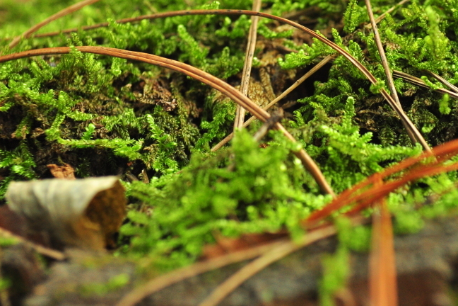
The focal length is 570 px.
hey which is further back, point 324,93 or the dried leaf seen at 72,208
point 324,93
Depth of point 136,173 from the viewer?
It's roughly 12.9cm from the lens.
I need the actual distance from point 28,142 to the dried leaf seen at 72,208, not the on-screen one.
3.6cm or so.
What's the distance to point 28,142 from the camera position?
That's 13.0cm.
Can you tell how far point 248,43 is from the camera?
It's about 14.4cm away.
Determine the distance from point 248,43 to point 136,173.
Around 4.2cm, point to point.
